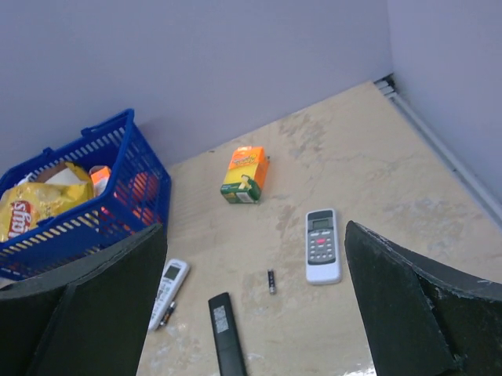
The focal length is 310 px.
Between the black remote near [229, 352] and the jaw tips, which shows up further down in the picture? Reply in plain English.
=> The black remote near [229, 352] is further down in the picture.
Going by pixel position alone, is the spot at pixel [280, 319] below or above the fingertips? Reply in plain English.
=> In the picture, the spot at pixel [280, 319] is below the fingertips.
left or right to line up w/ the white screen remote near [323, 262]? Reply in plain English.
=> From the hand's current position, the white screen remote near [323, 262] is to the right.
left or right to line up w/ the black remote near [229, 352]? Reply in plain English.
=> From the hand's current position, the black remote near [229, 352] is to the left.
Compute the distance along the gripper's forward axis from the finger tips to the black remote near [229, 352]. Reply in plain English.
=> Moving straight along its axis, the tool tip reaches the level of the black remote near [229, 352] after 2.8cm.
